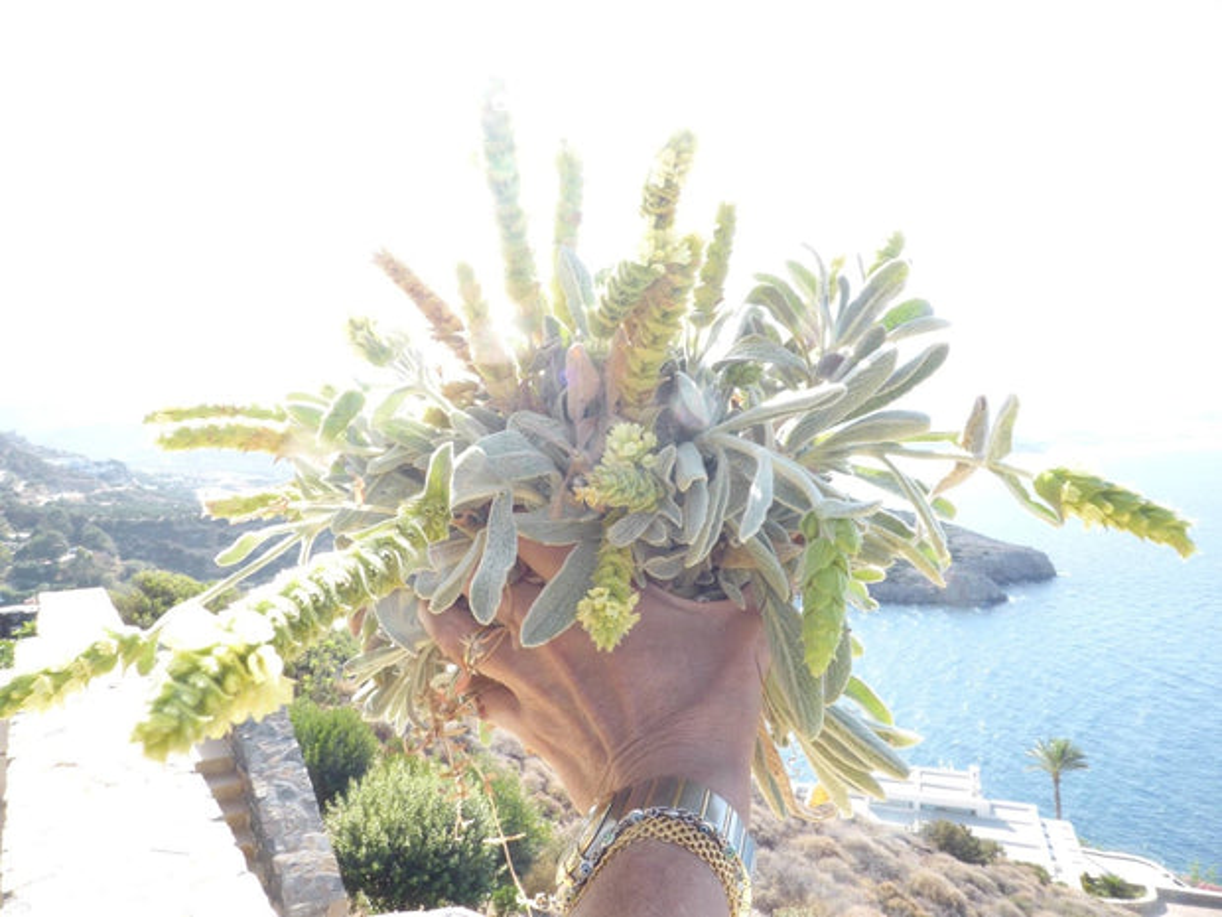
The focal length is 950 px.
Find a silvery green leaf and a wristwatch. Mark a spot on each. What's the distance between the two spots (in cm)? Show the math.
Silvery green leaf: pixel (791, 669), depth ~ 33.6 cm
Wristwatch: pixel (661, 807), depth ~ 31.5 cm
Gap across the image ~ 6.3 cm
Depth gap = 33.6 - 31.5 = 2.1 cm
Total distance = sqrt(gap across the image**2 + depth gap**2) = sqrt(6.3**2 + 2.1**2) = 6.6 cm
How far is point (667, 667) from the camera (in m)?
0.343
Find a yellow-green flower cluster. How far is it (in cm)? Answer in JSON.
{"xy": [657, 326], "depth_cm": 30.3}
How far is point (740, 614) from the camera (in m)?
0.361
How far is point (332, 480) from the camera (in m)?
0.395
